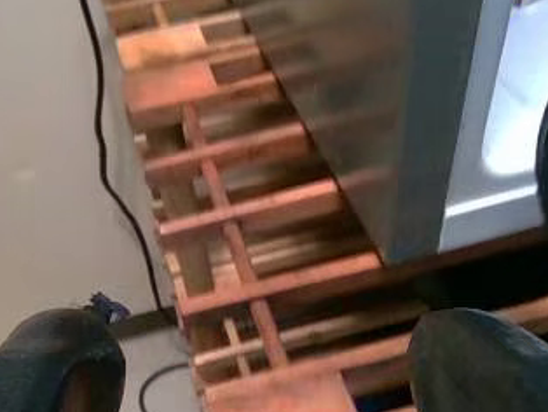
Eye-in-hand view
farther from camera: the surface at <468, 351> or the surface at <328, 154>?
the surface at <328, 154>
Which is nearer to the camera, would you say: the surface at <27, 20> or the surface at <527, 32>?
the surface at <527, 32>
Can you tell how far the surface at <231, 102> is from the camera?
approximately 38.6 cm
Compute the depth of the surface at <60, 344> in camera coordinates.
approximately 7.7 cm
